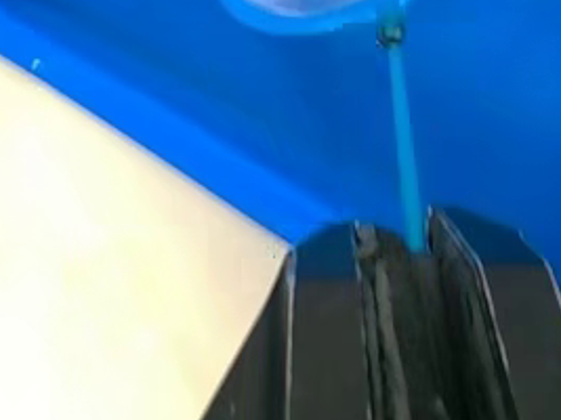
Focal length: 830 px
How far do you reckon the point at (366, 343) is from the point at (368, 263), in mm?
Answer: Approximately 11 mm.
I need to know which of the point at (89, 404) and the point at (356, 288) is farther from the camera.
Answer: The point at (89, 404).
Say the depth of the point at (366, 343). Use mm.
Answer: Approximately 67 mm.
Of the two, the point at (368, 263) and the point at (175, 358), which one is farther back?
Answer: The point at (175, 358).
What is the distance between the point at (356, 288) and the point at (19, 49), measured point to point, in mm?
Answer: Approximately 171 mm.
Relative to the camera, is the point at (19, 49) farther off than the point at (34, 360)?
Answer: No.
